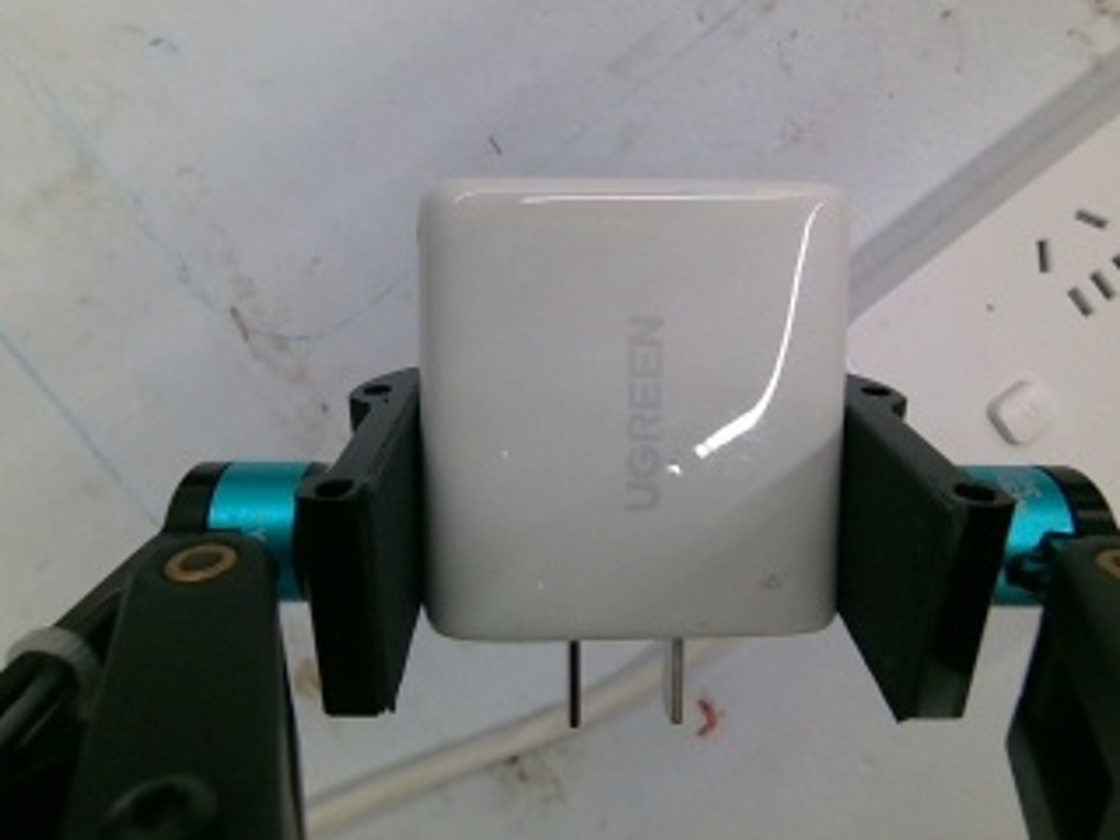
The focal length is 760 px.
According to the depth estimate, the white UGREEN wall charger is 8.5 centimetres from the camera.
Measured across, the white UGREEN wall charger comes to 4.8 centimetres.
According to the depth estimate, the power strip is 18.0 centimetres from the camera.
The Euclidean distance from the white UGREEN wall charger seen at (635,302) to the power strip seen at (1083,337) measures 15.1 centimetres.
